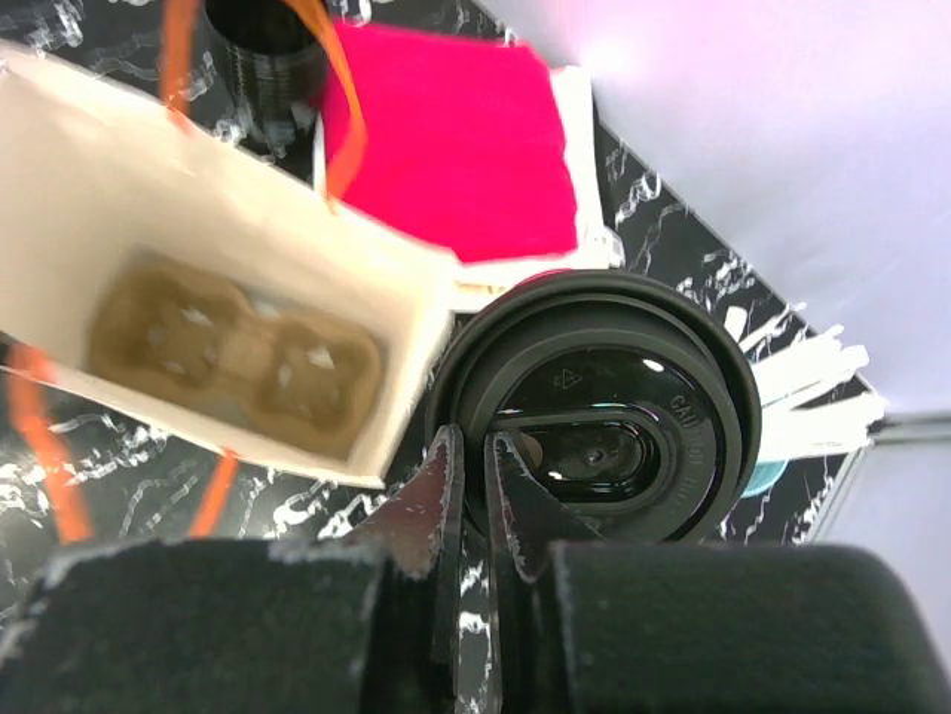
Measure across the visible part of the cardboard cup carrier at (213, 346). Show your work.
Physical span ~ 21.0 cm
Edges: (101, 306), (376, 404)
Span in the image = sqrt((376 - 101)**2 + (404 - 306)**2) = 292 px
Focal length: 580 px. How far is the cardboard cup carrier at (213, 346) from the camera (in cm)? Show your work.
Depth = focal length * physical span / span in the image = 580 * 21.0 / 292 = 41.7 cm
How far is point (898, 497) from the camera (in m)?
0.639
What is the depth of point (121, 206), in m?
0.345
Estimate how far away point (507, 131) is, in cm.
54.6
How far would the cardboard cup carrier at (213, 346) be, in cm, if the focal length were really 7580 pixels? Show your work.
Depth = focal length * physical span / span in the image = 7580 * 21.0 / 292 = 545.1 cm
